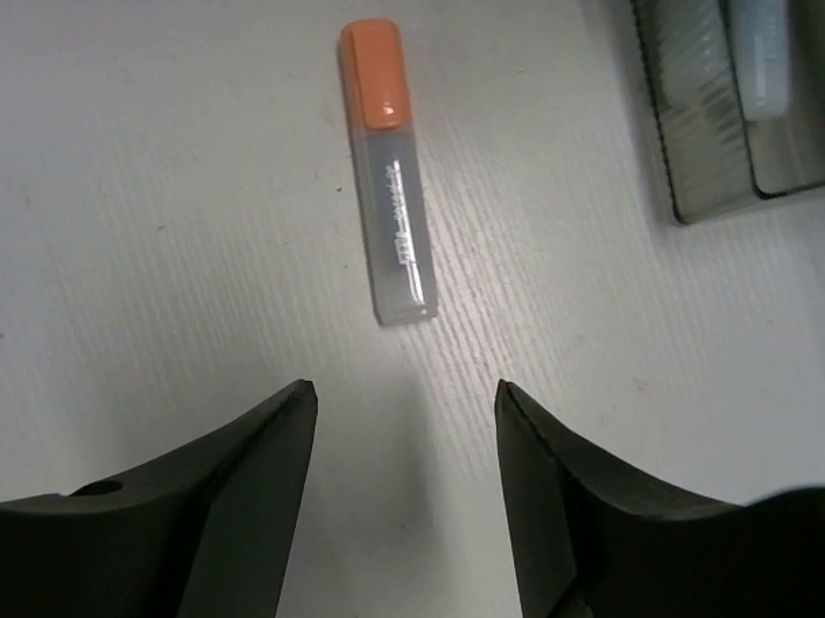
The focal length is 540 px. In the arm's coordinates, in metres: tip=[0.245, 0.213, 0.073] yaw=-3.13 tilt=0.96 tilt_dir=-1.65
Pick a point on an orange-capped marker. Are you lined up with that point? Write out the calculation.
Orange-capped marker: at (370, 44)
Spot straight below the gripper: (391, 387)
Error right in the image ≈ -0.010 m
Error up in the image ≈ 0.129 m
Image right, in the arm's axes = (cos(yaw), sin(yaw)) = (cos(-3.13), sin(-3.13)) = (-1.000, -0.012)
Image up, in the arm's axes = (-sin(yaw), cos(yaw)) = (0.012, -1.000)
Move = error right × image right + error up × image up = -0.010 × (-1.000, -0.012) + 0.129 × (0.012, -1.000) = (0.012, -0.129) m
New position = tip + move = (0.245, 0.213) + (0.012, -0.129) = (0.257, 0.084) m
Distance to move = √(0.012² + (-0.129)²) = 0.130 m
Lined up (within 0.02 m)? 0.130 ≥ 0.02, so no
